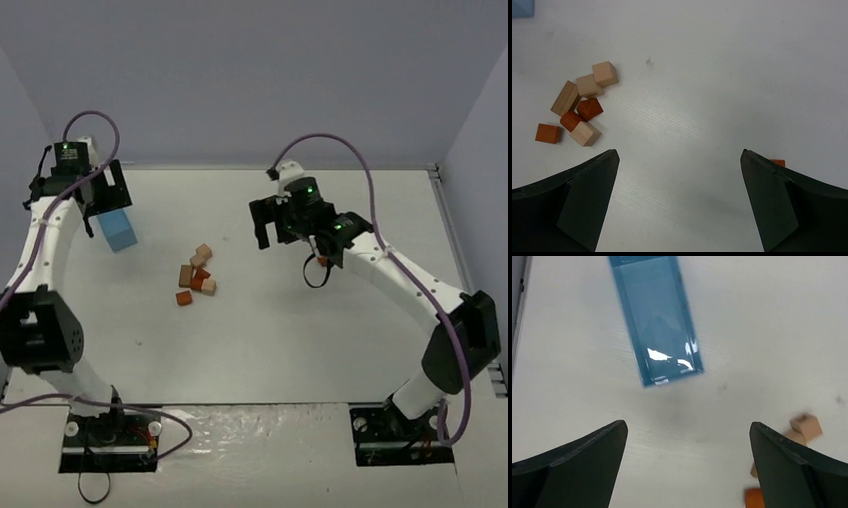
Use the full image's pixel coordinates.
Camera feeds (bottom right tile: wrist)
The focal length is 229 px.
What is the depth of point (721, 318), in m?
0.336
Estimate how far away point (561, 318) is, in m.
0.311
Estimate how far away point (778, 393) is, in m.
0.360
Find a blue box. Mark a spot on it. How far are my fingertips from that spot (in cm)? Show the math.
Where the fingertips would meet: pixel (688, 426), depth ≈ 14.9 cm
Blue box: pixel (661, 321), depth ≈ 32.5 cm
Ahead = object depth − fingertip depth = 32.5 − 14.9 = 17.6 cm
Right of the fingertips ≈ -4.5 cm
Down from the fingertips ≈ -12.9 cm
Straight-line distance = √(ahead² + right² + down²) = √(17.6² + (-4.5)² + (-12.9)²) = 22.3 cm
